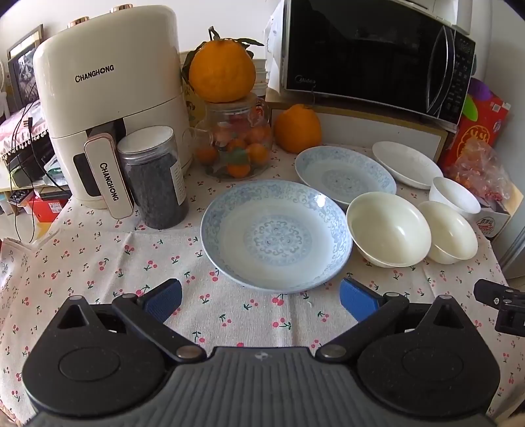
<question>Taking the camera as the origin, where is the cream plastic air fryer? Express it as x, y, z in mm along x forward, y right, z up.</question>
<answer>208, -181, 176</answer>
